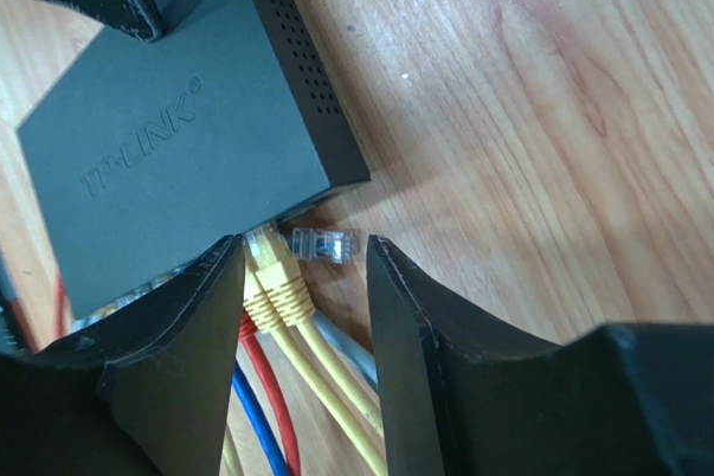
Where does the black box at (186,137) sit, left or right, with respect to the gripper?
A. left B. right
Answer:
A
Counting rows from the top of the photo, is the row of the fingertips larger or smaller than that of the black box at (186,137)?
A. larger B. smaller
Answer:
A
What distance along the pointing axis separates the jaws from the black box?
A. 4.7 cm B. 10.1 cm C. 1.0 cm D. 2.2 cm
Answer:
A
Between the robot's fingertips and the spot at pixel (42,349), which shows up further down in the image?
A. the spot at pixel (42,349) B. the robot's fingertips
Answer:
A
